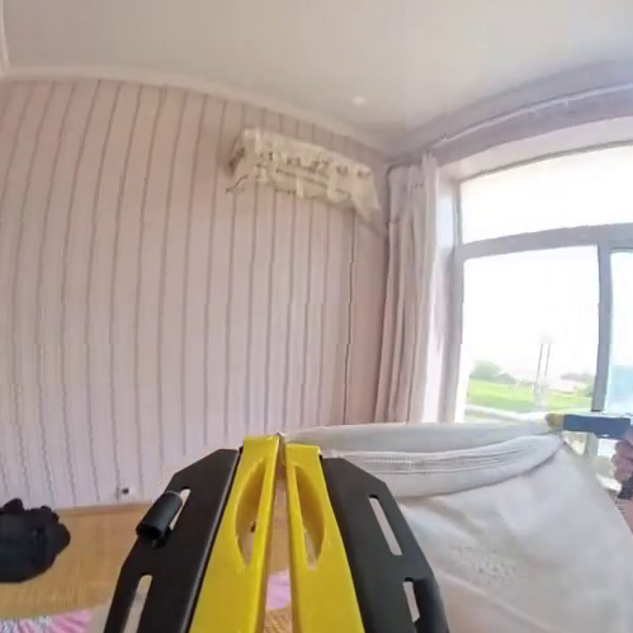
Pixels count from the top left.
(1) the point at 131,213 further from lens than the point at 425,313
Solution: no
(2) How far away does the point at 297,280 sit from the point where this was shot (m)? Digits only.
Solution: 2.21
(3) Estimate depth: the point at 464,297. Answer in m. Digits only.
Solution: 2.48
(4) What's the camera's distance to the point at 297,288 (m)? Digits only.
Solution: 2.21
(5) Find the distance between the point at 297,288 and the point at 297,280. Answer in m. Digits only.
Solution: 0.05
